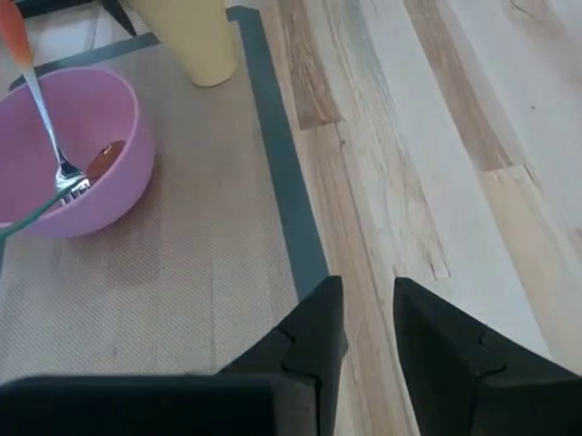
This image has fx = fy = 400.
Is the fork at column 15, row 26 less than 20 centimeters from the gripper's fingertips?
no
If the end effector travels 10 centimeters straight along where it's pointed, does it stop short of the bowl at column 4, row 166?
yes
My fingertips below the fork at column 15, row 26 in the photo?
yes
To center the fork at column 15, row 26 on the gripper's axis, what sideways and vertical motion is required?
left by 26.3 centimeters / up by 9.3 centimeters
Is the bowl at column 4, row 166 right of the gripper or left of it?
left
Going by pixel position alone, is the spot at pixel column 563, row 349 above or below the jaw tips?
below
